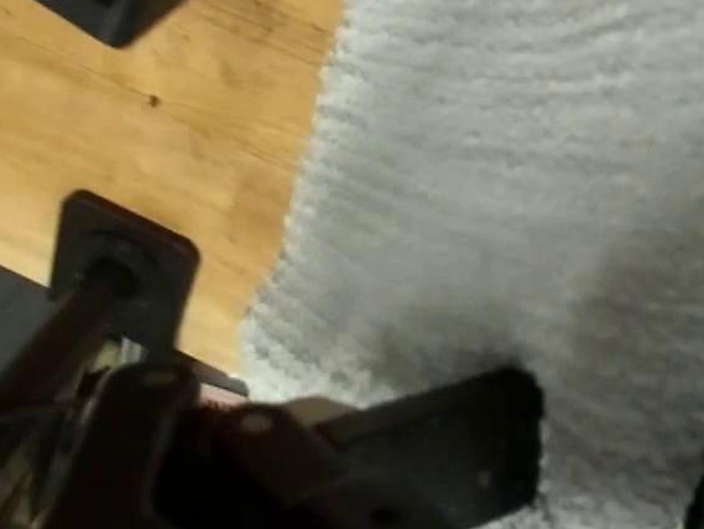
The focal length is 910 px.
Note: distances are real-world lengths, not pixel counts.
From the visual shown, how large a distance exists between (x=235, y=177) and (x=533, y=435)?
12.25 inches

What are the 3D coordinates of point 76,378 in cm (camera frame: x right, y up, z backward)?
(-13.4, -5.5, -44.2)

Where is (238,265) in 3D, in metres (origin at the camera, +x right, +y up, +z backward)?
(-0.058, 0.000, -0.465)

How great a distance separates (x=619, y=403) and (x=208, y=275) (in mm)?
361

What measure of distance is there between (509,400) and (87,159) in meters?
0.361

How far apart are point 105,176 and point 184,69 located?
8.2 cm

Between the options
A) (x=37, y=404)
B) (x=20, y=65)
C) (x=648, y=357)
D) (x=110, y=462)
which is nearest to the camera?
(x=110, y=462)

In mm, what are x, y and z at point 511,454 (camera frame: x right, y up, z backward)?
(24, -28, -138)

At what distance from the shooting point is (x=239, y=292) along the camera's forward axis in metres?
0.475

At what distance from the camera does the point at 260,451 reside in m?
0.108

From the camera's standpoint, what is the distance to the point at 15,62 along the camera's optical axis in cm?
42.9

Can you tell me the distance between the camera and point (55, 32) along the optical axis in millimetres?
413

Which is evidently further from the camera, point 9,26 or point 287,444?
point 9,26

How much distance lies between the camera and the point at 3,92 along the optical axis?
44.3cm

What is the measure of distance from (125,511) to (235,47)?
318 mm

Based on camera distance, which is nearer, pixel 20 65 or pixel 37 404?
pixel 37 404

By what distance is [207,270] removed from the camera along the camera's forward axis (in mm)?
472

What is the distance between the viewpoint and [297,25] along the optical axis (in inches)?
14.77

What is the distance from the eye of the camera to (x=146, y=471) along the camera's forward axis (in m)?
0.105

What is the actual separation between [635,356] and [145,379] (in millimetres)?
69

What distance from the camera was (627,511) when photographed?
133mm

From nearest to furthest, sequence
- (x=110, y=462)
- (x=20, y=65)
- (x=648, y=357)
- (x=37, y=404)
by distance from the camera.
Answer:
(x=110, y=462) → (x=648, y=357) → (x=37, y=404) → (x=20, y=65)

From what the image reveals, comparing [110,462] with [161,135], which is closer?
[110,462]
